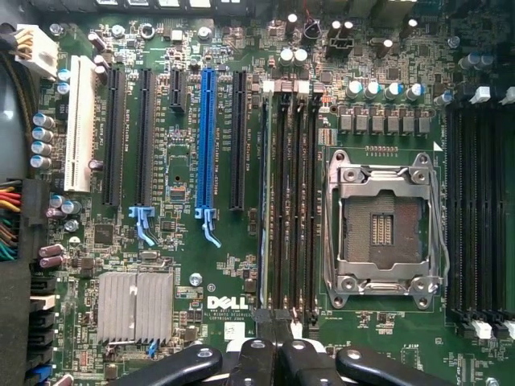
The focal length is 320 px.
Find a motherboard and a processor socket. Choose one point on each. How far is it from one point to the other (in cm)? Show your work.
Motherboard: at (177, 240), depth ≈ 20.9 cm
Processor socket: at (382, 221), depth ≈ 20.9 cm
Offset across the image ≈ 13.6 cm
Depth offset = 20.9 − 20.9 = 0.0 cm
Straight-line distance = √(offset across the image² + depth offset²) = √(13.6² + 0.0²) = 13.6 cm
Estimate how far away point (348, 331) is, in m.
0.208
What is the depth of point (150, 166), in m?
0.210
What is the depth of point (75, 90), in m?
0.199
